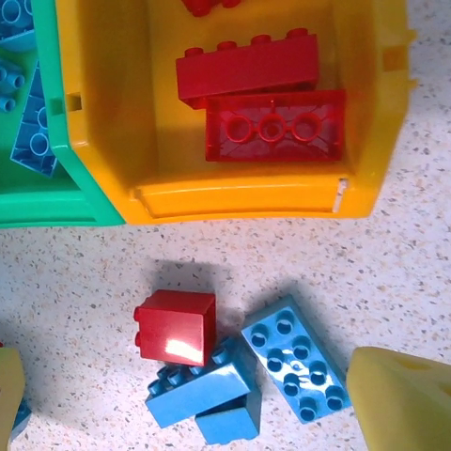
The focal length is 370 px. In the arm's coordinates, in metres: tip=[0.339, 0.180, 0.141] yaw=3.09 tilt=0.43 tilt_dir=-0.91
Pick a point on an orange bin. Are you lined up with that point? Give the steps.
Orange bin: pixel (243, 200)
Where the gripper would land: (248, 258)
Offset right in the image ≈ 0.002 m
Offset up in the image ≈ 0.036 m
Image right, in the arm's axes = (cos(yaw), sin(yaw)) = (cos(3.09), sin(3.09)) = (-0.999, 0.052)
Image up, in the arm's axes = (-sin(yaw), cos(yaw)) = (-0.052, -0.999)
Move = offset right · image right + offset up · image up = 0.002 · (-0.999, 0.052) + 0.036 · (-0.052, -0.999) = (-0.004, -0.036) m
Goal = tip + move = (0.339, 0.180) + (-0.004, -0.036) = (0.335, 0.144) m
Distance to move = √((-0.004)² + (-0.036)²) = 0.036 m
Lined up (within 0.02 m)? 0.036 ≥ 0.02, so no
